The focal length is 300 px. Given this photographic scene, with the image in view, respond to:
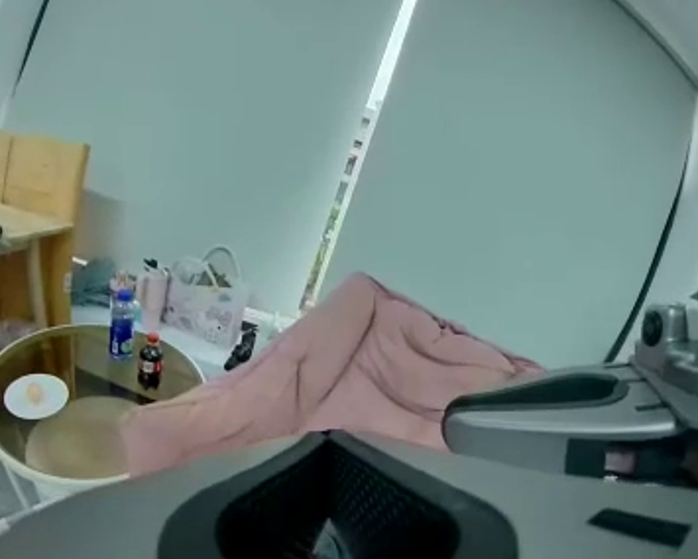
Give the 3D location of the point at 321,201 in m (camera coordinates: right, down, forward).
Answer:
(-0.103, -0.300, 1.120)

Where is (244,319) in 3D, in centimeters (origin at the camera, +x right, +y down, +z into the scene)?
(-42.8, 16.6, 116.8)

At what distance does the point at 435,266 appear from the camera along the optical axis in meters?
1.09

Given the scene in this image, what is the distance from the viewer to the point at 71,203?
0.74 metres

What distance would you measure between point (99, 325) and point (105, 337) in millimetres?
47

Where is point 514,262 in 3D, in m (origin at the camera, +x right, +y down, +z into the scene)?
(0.657, -0.070, 1.120)

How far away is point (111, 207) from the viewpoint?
972 millimetres

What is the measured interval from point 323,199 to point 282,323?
528 mm

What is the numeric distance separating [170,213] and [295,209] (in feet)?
1.65

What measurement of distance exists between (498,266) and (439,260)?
0.25 metres

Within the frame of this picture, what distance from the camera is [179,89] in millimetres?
918

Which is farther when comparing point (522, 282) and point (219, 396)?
point (522, 282)

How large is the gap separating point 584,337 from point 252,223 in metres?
1.61

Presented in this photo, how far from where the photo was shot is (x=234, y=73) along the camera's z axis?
3.071ft

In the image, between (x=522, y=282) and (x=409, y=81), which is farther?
(x=522, y=282)

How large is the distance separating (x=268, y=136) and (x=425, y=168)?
22.87 inches

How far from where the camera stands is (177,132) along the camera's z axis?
3.159 ft

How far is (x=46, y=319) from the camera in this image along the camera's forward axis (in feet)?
2.46

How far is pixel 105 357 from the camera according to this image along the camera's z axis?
736 mm

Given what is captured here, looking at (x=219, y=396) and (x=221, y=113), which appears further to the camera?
(x=221, y=113)

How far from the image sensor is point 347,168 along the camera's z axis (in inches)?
43.07
